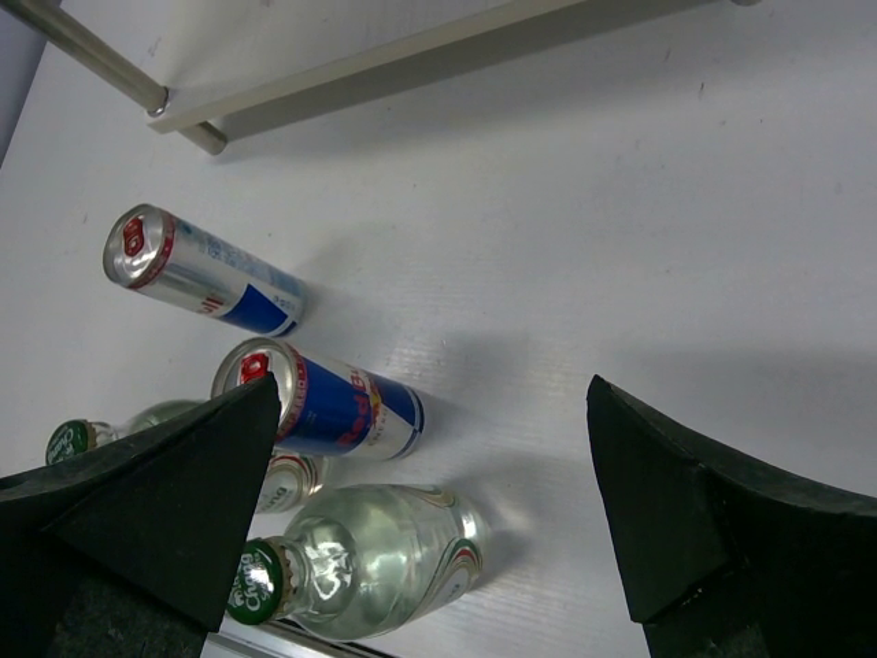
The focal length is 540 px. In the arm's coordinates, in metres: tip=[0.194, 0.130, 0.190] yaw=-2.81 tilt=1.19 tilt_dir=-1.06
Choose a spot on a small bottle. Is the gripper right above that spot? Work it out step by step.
Small bottle: at (373, 555)
Spot straight below the gripper: (579, 438)
Offset right in the picture ≈ -0.058 m
Offset up in the picture ≈ -0.052 m
Picture right, in the arm's axes = (cos(yaw), sin(yaw)) = (cos(-2.81), sin(-2.81)) = (-0.946, -0.326)
Picture up, in the arm's axes = (-sin(yaw), cos(yaw)) = (0.326, -0.946)
Move = offset right · picture right + offset up · picture up = -0.058 · (-0.946, -0.326) + (-0.052) · (0.326, -0.946) = (0.038, 0.068) m
New position = tip + move = (0.194, 0.130) + (0.038, 0.068) = (0.232, 0.198) m
Distance to move = √(0.038² + 0.068²) = 0.078 m
Lined up (within 0.02 m)? 0.078 ≥ 0.02, so no
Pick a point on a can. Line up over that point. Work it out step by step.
Can: at (159, 257)
Spot straight below the gripper: (579, 438)
Offset right in the picture ≈ -0.205 m
Offset up in the picture ≈ 0.099 m
Picture right, in the arm's axes = (cos(yaw), sin(yaw)) = (cos(-2.81), sin(-2.81)) = (-0.946, -0.326)
Picture up, in the arm's axes = (-sin(yaw), cos(yaw)) = (0.326, -0.946)
Move = offset right · picture right + offset up · picture up = -0.205 · (-0.946, -0.326) + 0.099 · (0.326, -0.946) = (0.226, -0.027) m
New position = tip + move = (0.194, 0.130) + (0.226, -0.027) = (0.420, 0.103) m
Distance to move = √(0.226² + (-0.027)²) = 0.228 m
Lined up before moving (within 0.02 m)? 0.228 ≥ 0.02, so no
